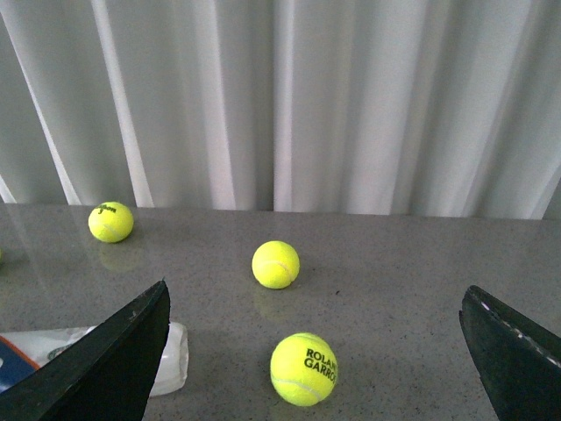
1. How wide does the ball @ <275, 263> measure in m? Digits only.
0.067
